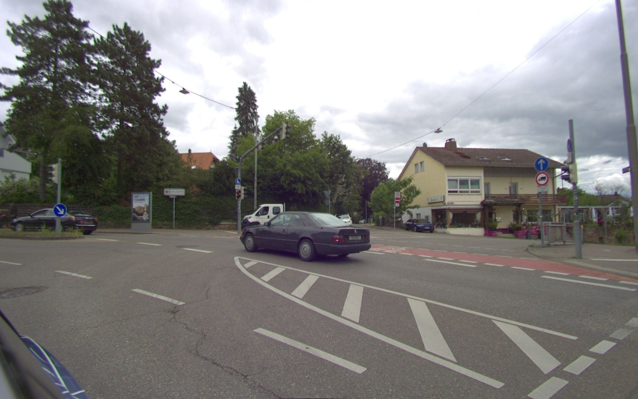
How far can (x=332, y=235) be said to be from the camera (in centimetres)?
835

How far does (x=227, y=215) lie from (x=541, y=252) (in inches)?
871

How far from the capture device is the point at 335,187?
3649cm

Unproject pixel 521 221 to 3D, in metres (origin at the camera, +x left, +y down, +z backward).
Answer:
(-22.46, 2.43, -35.84)

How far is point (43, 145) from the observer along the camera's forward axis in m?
24.6

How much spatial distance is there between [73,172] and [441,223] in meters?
33.9

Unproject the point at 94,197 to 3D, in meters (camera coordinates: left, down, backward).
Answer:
(17.10, -0.07, -25.82)

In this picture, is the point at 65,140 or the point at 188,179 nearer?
the point at 65,140

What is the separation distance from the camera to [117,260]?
8.99 metres

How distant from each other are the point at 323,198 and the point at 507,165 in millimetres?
20743

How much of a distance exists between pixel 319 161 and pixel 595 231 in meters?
31.5

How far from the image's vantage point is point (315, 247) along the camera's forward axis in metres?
8.76

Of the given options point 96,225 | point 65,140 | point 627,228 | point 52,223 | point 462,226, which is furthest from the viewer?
point 627,228

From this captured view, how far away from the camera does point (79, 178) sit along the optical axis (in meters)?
24.5

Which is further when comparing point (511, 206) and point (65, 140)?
point (511, 206)

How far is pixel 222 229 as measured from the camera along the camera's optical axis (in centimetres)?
2774

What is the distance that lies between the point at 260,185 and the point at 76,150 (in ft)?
43.6

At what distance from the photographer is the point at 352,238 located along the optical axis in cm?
795

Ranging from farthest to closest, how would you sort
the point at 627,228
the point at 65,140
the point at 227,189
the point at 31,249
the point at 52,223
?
the point at 627,228, the point at 227,189, the point at 65,140, the point at 52,223, the point at 31,249

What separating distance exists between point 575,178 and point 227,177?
23570 mm

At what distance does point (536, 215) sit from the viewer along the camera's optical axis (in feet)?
120

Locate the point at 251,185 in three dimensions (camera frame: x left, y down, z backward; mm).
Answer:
(5957, -1237, -31435)

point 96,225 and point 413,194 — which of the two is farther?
point 413,194
